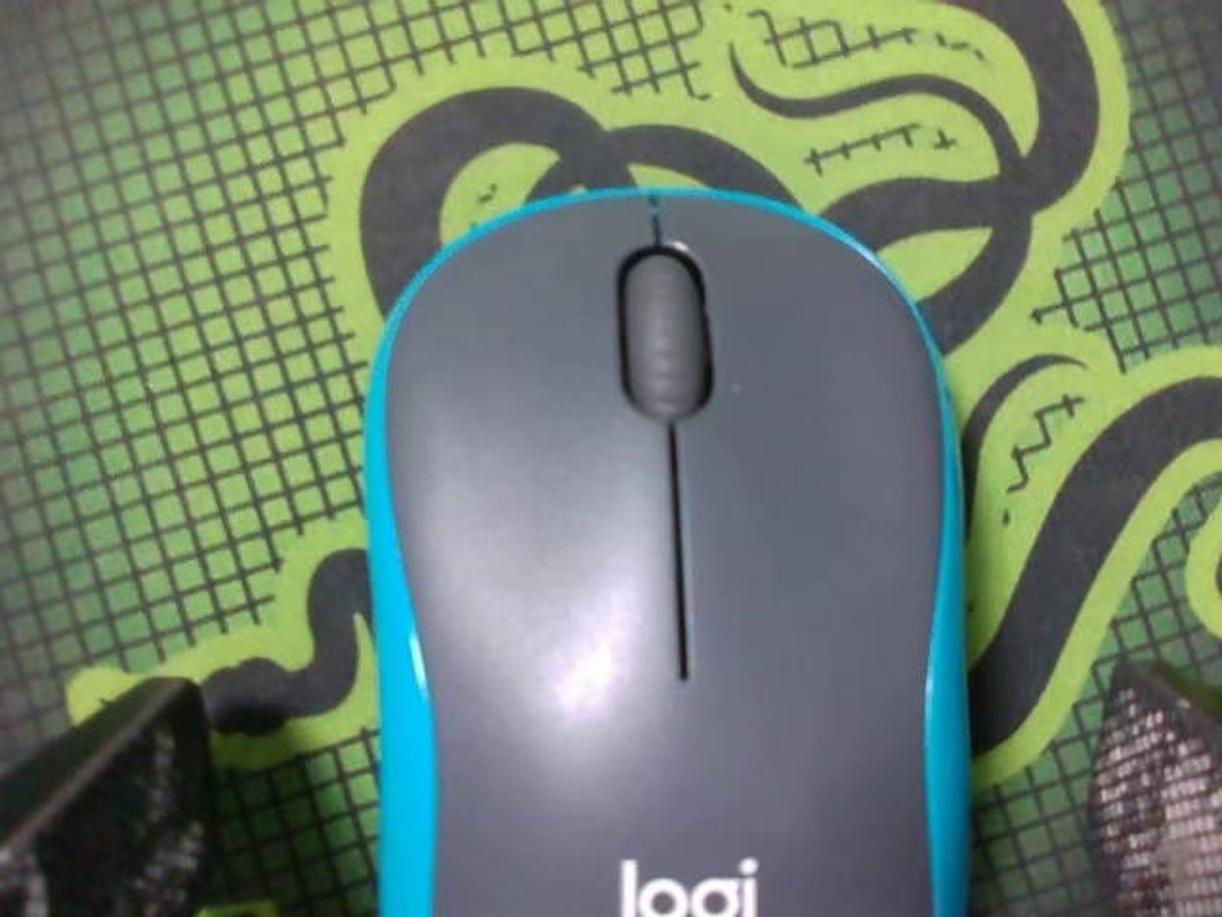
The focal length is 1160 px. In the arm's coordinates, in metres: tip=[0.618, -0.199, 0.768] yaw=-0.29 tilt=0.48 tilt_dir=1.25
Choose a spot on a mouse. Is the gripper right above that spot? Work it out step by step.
Mouse: pixel (669, 575)
Spot straight below the gripper: (637, 751)
Offset right in the picture ≈ 0.001 m
Offset up in the picture ≈ 0.018 m
Picture right, in the arm's axes = (cos(yaw), sin(yaw)) = (cos(-0.29), sin(-0.29)) = (0.958, -0.286)
Picture up, in the arm's axes = (-sin(yaw), cos(yaw)) = (0.286, 0.958)
Move = offset right · picture right + offset up · picture up = 0.001 · (0.958, -0.286) + 0.018 · (0.286, 0.958) = (0.006, 0.017) m
New position = tip + move = (0.618, -0.199) + (0.006, 0.017) = (0.624, -0.182) m
Length of the move = √(0.006² + 0.017²) = 0.018 m
Lined up (within 0.02 m)? 0.018 < 0.02, so yes
